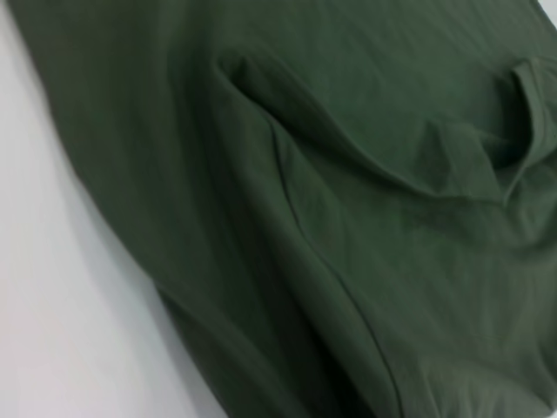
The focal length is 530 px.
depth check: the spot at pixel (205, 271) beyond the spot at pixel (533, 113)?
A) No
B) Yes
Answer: A) No
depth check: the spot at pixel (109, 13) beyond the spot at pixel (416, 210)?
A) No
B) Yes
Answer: A) No
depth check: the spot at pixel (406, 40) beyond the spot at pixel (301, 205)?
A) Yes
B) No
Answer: A) Yes
